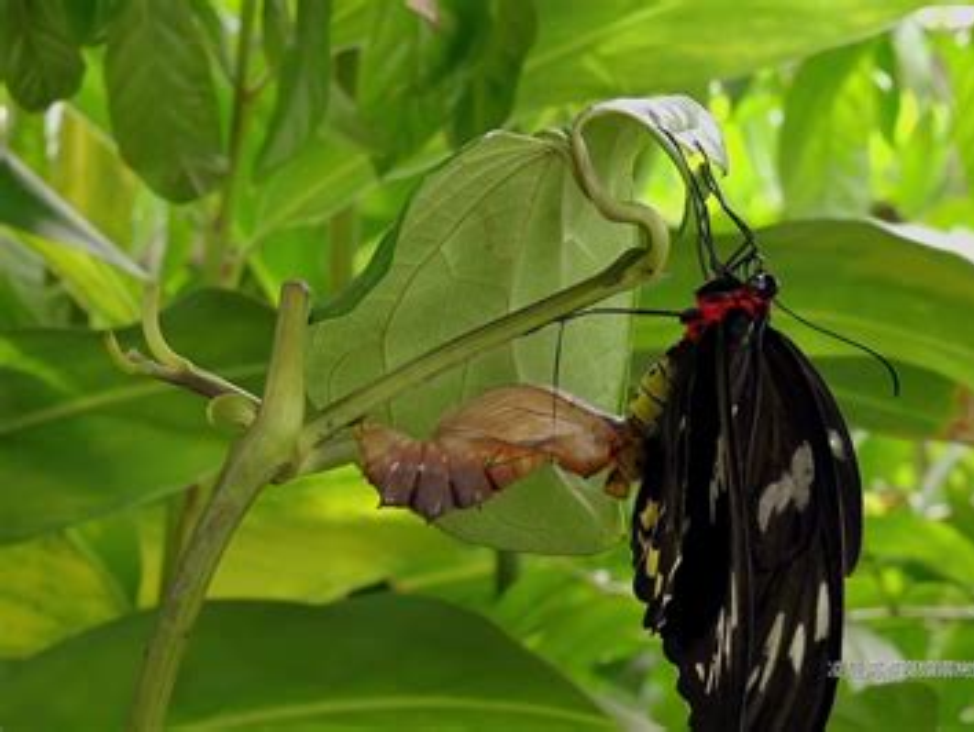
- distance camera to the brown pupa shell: 17 inches
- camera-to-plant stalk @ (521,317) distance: 17 inches
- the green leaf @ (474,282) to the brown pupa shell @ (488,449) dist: 2 inches
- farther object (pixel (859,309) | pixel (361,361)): pixel (859,309)
